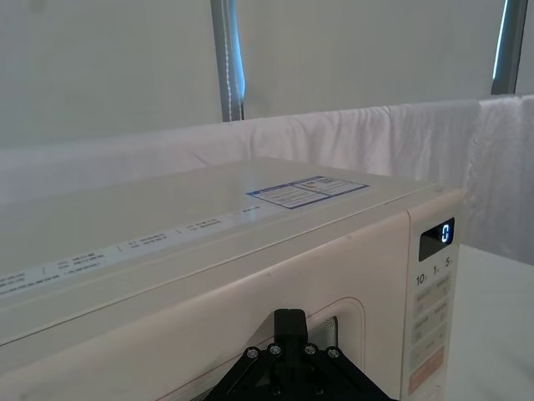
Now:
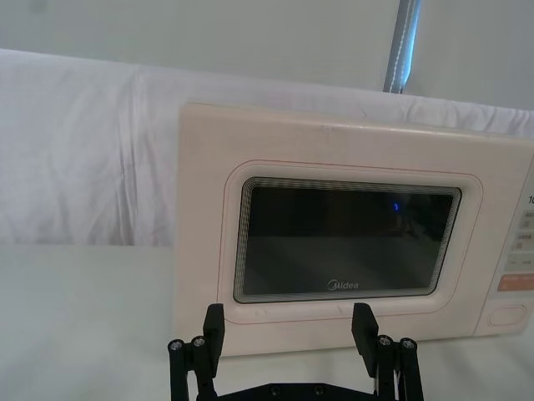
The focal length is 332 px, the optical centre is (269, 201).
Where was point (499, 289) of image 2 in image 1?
[410, 391]
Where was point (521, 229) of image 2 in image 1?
[416, 317]
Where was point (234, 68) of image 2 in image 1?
[9, 122]
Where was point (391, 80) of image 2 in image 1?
[228, 96]
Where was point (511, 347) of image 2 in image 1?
out of view
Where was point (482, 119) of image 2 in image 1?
[330, 128]
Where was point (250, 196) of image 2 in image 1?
out of view
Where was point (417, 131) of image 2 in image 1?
[237, 288]
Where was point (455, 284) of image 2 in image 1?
out of view
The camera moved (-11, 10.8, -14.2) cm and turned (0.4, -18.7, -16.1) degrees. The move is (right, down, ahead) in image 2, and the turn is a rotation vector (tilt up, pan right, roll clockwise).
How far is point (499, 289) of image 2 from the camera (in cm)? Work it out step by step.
In image 1: (410, 391)
Lens distortion: small
Without the rotation = (410, 391) rotated by (-0.4, 18.7, 16.1) degrees = (486, 486)
Parallax in y = 486 − 289 = 197 px
Pixels from centre = 486 − 201 = 285 px
Depth = (focal length × move down − pixels from centre × move ahead) / parallax = (332 × 10.8 − 285 × (-14.2)) / 197 = (3585.6 − (-4047)) / 197 = 7632.6 / 197 = 38.7 cm
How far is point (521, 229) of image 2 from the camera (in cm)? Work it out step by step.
In image 1: (416, 317)
Lens distortion: small
Without the rotation = (416, 317) rotated by (-0.4, 18.7, 16.1) degrees = (521, 407)
Parallax in y = 407 − 229 = 178 px
Pixels from centre = 407 − 201 = 206 px
Depth = (focal length × move down − pixels from centre × move ahead) / parallax = (332 × 10.8 − 206 × (-14.2)) / 178 = (3585.6 − (-2925.2)) / 178 = 6510.8 / 178 = 36.6 cm
